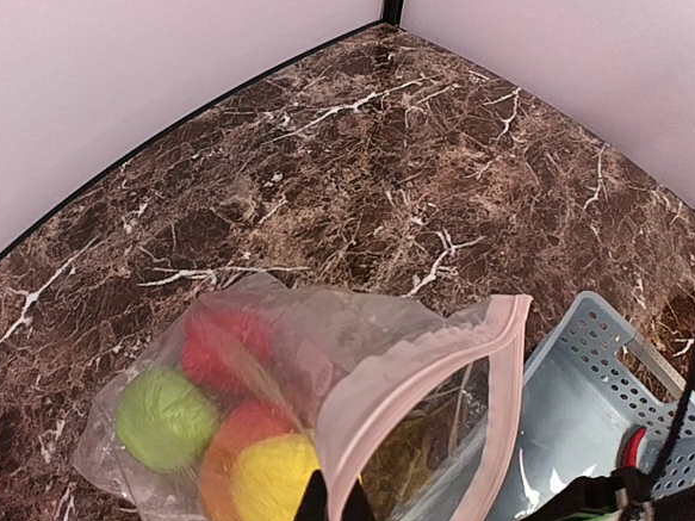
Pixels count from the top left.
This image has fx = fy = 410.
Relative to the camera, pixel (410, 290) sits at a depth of 15.4 in.
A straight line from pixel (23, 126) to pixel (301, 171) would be 13.0 in long.
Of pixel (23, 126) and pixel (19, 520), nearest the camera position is pixel (19, 520).
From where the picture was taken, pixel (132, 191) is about 16.8 in away.
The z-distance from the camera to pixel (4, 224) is 14.4 in.
